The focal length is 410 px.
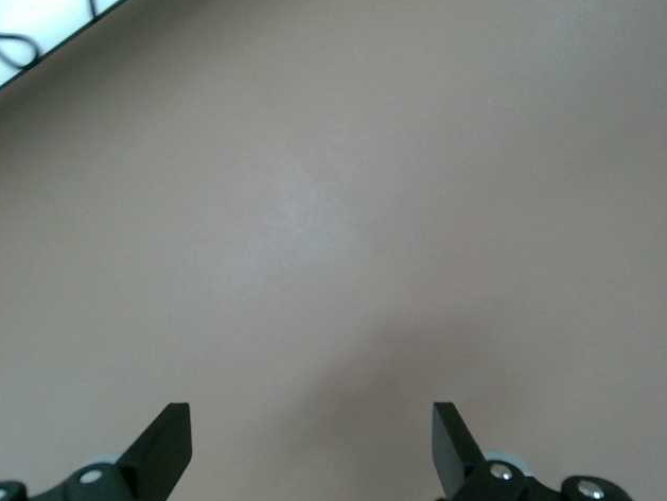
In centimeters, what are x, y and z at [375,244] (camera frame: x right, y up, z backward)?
(4.3, 0.6, -41.4)

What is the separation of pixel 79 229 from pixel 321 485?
358 millimetres

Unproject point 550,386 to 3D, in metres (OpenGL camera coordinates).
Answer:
(0.212, -0.133, -0.394)

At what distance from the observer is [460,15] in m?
0.417

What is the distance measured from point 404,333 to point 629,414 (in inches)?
8.99

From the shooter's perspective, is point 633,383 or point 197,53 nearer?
point 633,383

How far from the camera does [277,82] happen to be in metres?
0.429

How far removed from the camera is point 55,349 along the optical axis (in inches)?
16.24

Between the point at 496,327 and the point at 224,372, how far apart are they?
0.273 m

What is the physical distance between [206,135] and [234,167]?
4.6 cm

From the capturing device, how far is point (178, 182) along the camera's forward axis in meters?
0.428

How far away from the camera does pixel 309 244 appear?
417 millimetres

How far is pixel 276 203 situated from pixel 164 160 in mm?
127

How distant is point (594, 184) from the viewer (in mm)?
404

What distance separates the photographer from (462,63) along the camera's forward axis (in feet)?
1.360

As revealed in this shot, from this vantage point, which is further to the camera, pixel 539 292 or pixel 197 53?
pixel 197 53

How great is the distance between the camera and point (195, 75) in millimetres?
437

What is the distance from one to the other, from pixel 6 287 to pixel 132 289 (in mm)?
129

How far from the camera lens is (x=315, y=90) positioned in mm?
426

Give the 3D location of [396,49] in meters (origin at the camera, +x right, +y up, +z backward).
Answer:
(0.064, 0.206, -0.420)
